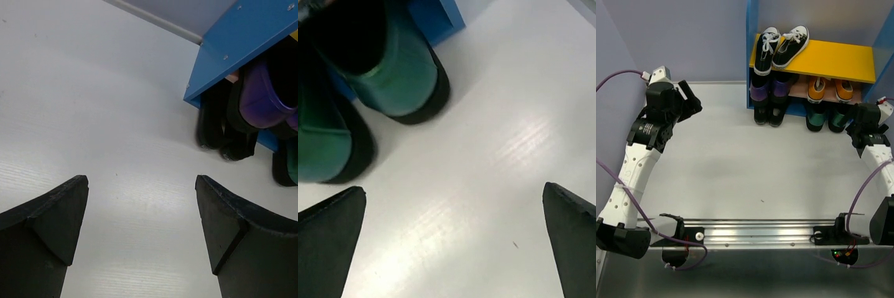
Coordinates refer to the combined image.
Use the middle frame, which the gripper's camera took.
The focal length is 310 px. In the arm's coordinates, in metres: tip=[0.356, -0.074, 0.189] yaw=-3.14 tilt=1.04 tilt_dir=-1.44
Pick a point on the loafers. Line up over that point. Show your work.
Loafers: at (395, 71)
Spot straight below the gripper: (496, 194)
Offset right in the image ≈ -0.056 m
Offset up in the image ≈ 0.088 m
Image right, in the arm's axes = (cos(yaw), sin(yaw)) = (cos(-3.14), sin(-3.14)) = (-1.000, -0.002)
Image up, in the arm's axes = (-sin(yaw), cos(yaw)) = (0.002, -1.000)
Move = offset right · image right + offset up · image up = -0.056 · (-1.000, -0.002) + 0.088 · (0.002, -1.000) = (0.056, -0.088) m
New position = tip + move = (0.356, -0.074) + (0.056, -0.088) = (0.412, -0.162) m
Distance to move = √(0.056² + (-0.088)²) = 0.104 m
Lined up before moving (within 0.02 m)? 0.104 ≥ 0.02, so no
